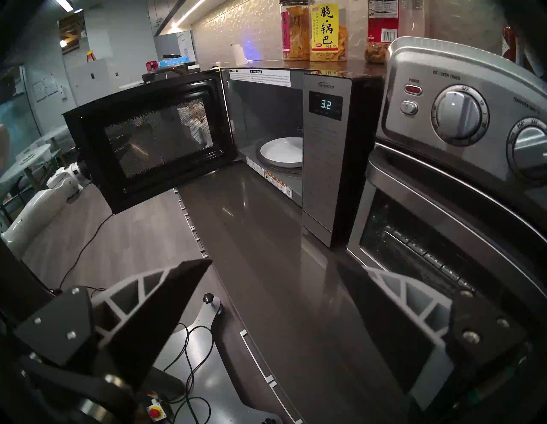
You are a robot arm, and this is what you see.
* **the plate at 283,151 vs the surface at 115,48 farther:** the surface at 115,48
* **distance from the surface at 451,260 to the plate at 283,151:** 52 cm
* **closest to lens, the surface at 166,346 or the surface at 227,237:** the surface at 227,237
* **nearer of the surface at 123,95 and the surface at 451,260:** the surface at 451,260
* **measured depth of the surface at 88,161:** 44 cm
* **d(the surface at 115,48, the surface at 121,177):** 541 cm
